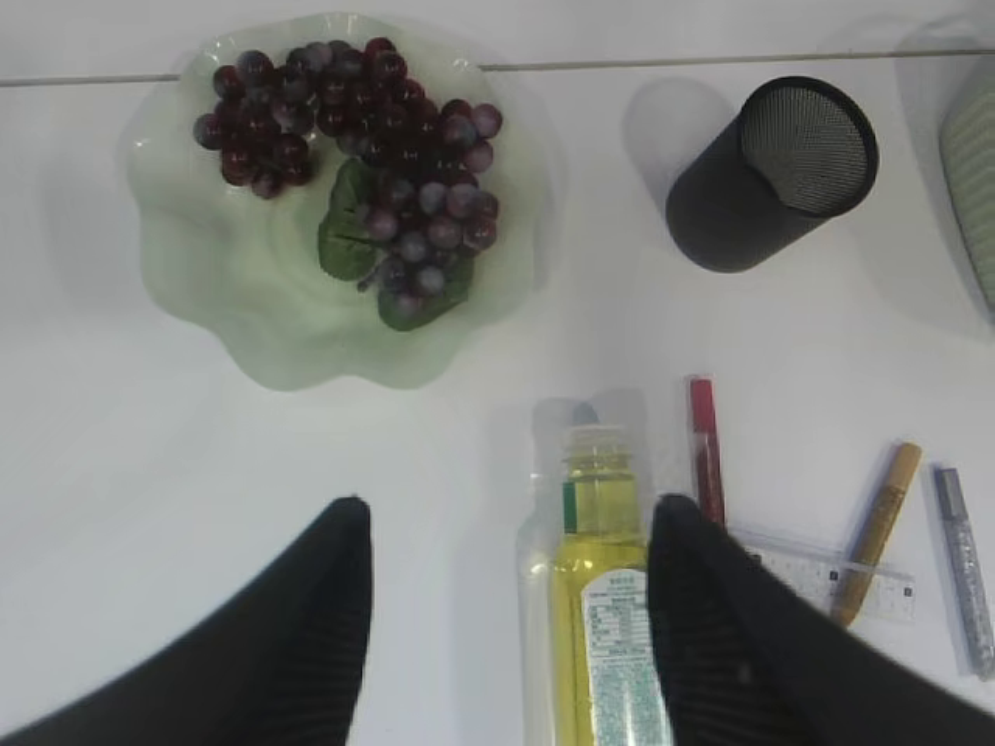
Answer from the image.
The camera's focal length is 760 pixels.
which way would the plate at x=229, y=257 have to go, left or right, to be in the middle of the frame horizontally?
Right.
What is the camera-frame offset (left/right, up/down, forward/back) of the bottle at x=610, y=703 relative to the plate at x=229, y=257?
Right 8.3 inches / down 8.9 inches / back 2.5 inches.
